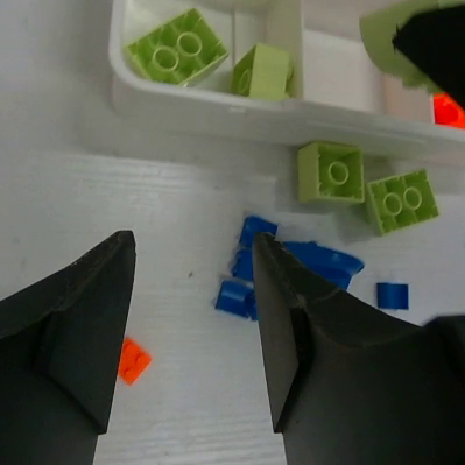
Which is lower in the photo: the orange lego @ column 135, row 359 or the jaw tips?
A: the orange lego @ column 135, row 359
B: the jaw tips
A
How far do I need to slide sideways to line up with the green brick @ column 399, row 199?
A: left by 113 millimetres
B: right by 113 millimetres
B
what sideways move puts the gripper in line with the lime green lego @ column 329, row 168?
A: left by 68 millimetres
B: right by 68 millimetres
B
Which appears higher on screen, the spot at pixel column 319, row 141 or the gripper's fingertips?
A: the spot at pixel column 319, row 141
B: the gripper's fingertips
A
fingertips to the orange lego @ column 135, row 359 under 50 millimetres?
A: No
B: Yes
A
